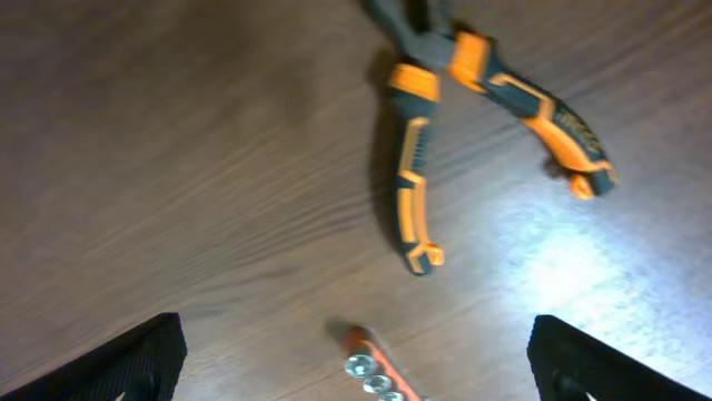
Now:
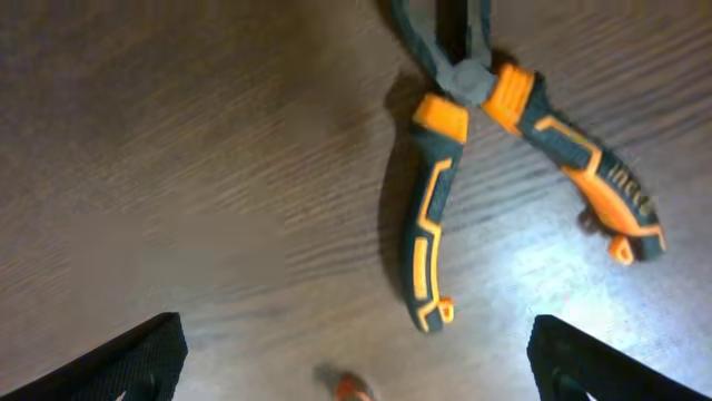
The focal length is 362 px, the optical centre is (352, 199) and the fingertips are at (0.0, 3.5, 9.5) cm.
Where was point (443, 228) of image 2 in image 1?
[427, 183]
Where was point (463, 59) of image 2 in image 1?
[426, 31]
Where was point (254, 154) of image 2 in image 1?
[257, 130]
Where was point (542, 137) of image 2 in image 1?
[499, 91]
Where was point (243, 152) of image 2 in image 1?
[247, 129]
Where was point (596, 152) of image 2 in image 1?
[547, 101]
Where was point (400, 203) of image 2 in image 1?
[387, 162]
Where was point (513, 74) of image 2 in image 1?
[470, 39]
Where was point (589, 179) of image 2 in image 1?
[543, 125]
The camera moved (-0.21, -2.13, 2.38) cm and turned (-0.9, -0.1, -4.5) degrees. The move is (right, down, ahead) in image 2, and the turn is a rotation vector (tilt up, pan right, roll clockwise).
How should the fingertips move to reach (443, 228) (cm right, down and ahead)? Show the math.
Same point in image 1: (427, 183)
Lens distortion: small
Without the rotation = (427, 183) rotated by (0.9, 0.1, 4.5) degrees = (429, 183)
Disparity in y = 183 − 228 = -45 px
Pixels from centre = 183 − 199 = -16 px
Depth = (focal length × move down − pixels from centre × move ahead) / disparity = (362 × (-2.13) − (-16) × 2.38) / (-45) = (-771.06 − (-38.08)) / (-45) = -732.98 / (-45) = 16.3 cm
Right of the camera = (x − centre x) × depth / focal length = (443 − 352) × 16.3 / 362 = 4.1 cm
Down from the camera = (y − centre y) × depth / focal length = (228 − 199) × 16.3 / 362 = 1.3 cm
Offset = (right, down, depth) − fingertips = (4.1, 1.3, 16.3) − (0.0, 3.5, 9.5) = (4.1, -2.2, 6.8) cm
Would closing now pinch that exact spot? no
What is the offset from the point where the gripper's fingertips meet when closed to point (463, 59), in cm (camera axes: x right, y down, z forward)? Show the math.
Same point in image 1: (426, 31)
Lens distortion: small
Without the rotation = (426, 31) rotated by (0.9, 0.1, 4.5) degrees = (440, 30)
Disparity in y = 30 − 59 = -29 px
Pixels from centre = 30 − 199 = -169 px
Depth = (focal length × move down − pixels from centre × move ahead) / disparity = (362 × (-2.13) − (-169) × 2.38) / (-29) = (-771.06 − (-402.22)) / (-29) = -368.84 / (-29) = 12.7 cm
Right of the camera = (x − centre x) × depth / focal length = (463 − 352) × 12.7 / 362 = 3.9 cm
Down from the camera = (y − centre y) × depth / focal length = (59 − 199) × 12.7 / 362 = -4.9 cm
Offset = (right, down, depth) − fingertips = (3.9, -4.9, 12.7) − (0.0, 3.5, 9.5) = (3.9, -8.4, 3.2) cm
Would closing now pinch that exact spot? no
